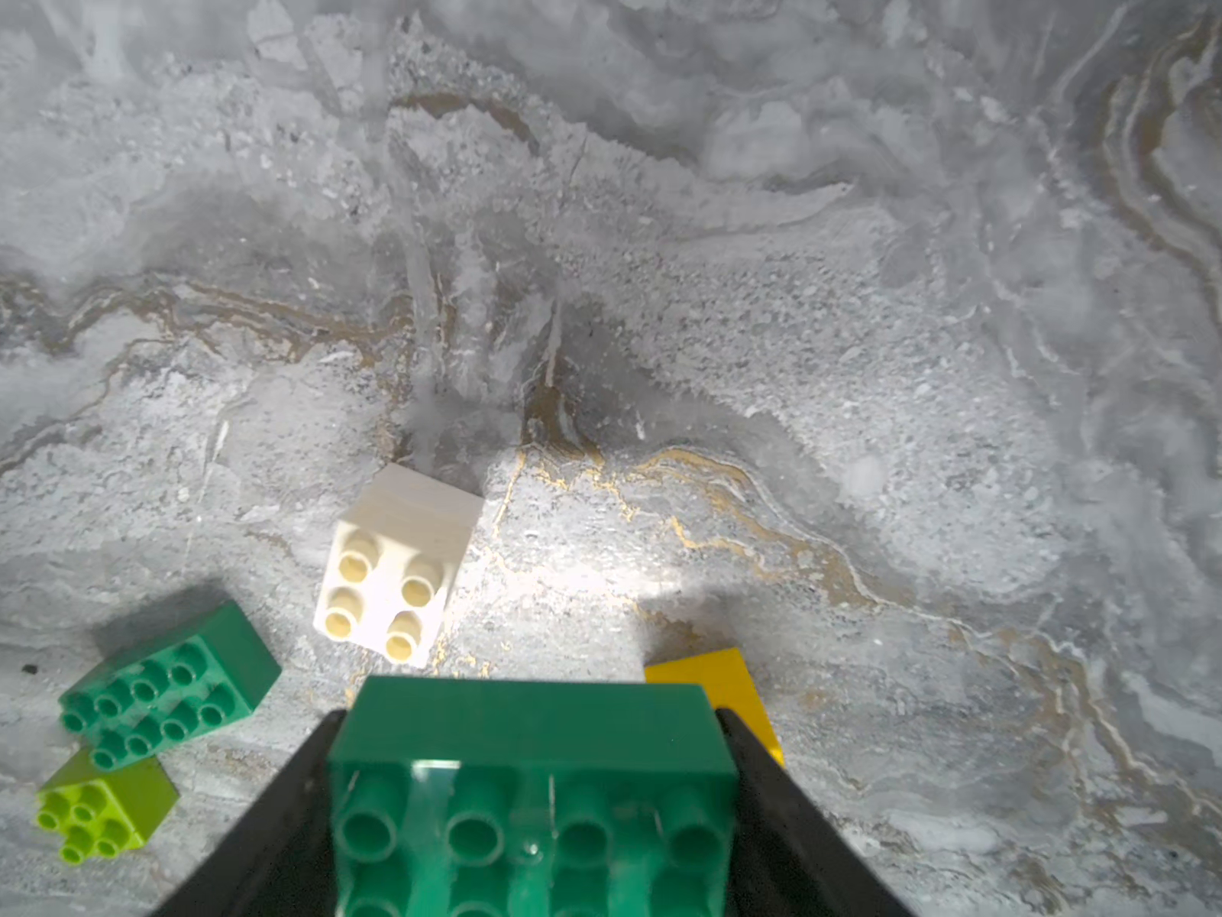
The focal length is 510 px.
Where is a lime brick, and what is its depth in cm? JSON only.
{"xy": [106, 813], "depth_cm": 18.6}
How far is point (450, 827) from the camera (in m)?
0.068
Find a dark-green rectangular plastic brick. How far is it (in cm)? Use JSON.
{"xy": [523, 797], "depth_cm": 7.1}
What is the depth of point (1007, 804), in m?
0.179
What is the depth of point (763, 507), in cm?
15.5
